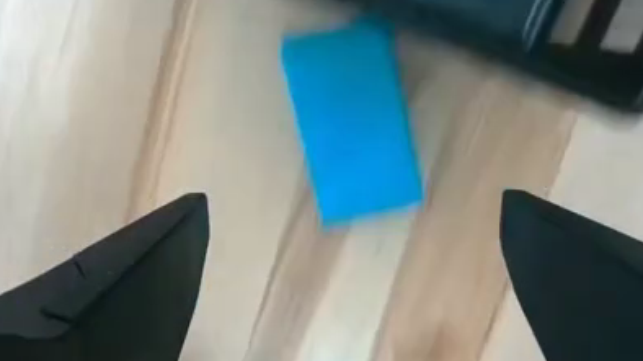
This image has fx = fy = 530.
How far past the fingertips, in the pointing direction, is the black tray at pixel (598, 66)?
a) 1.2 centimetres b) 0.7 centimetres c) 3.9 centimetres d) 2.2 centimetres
c) 3.9 centimetres
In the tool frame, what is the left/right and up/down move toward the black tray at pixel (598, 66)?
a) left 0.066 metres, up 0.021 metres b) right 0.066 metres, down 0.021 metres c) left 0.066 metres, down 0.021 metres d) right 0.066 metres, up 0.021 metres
d) right 0.066 metres, up 0.021 metres
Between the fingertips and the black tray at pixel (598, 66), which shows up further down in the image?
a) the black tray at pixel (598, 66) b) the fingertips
b) the fingertips
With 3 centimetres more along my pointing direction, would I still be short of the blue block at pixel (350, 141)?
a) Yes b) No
a) Yes
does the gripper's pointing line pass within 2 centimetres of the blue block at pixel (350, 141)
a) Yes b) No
a) Yes
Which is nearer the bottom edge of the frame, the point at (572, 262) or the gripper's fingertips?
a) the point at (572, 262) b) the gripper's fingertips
a) the point at (572, 262)
